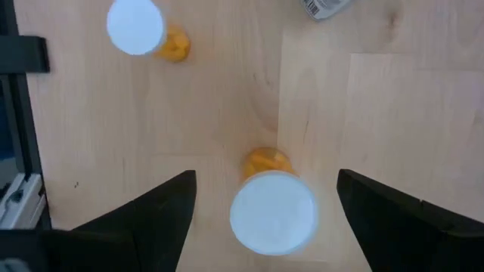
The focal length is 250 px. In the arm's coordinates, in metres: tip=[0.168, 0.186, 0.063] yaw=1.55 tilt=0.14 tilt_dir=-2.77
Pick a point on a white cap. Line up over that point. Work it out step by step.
White cap: at (274, 206)
Spot straight below the gripper: (265, 175)
Error right in the picture ≈ 0.004 m
Error up in the picture ≈ -0.015 m
Picture right, in the arm's axes = (cos(yaw), sin(yaw)) = (cos(1.55), sin(1.55)) = (0.021, 1.000)
Picture up, in the arm's axes = (-sin(yaw), cos(yaw)) = (-1.000, 0.021)
Move = error right × picture right + error up × picture up = 0.004 × (0.021, 1.000) + (-0.015) × (-1.000, 0.021) = (0.015, 0.004) m
Goal = tip + move = (0.168, 0.186) + (0.015, 0.004) = (0.183, 0.190) m
Length of the move = √(0.015² + 0.004²) = 0.016 m
Already lined up (within 0.02 m)? 0.016 < 0.02, so yes
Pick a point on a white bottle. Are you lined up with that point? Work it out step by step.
White bottle: at (320, 13)
Spot straight below the gripper: (265, 175)
Error right in the picture ≈ 0.033 m
Error up in the picture ≈ 0.083 m
Picture right, in the arm's axes = (cos(yaw), sin(yaw)) = (cos(1.55), sin(1.55)) = (0.021, 1.000)
Picture up, in the arm's axes = (-sin(yaw), cos(yaw)) = (-1.000, 0.021)
Move = error right × picture right + error up × picture up = 0.033 × (0.021, 1.000) + 0.083 × (-1.000, 0.021) = (-0.082, 0.035) m
Goal = tip + move = (0.168, 0.186) + (-0.082, 0.035) = (0.086, 0.221) m
Length of the move = √((-0.082)² + 0.035²) = 0.089 m
Lined up (within 0.02 m)? 0.089 ≥ 0.02, so no
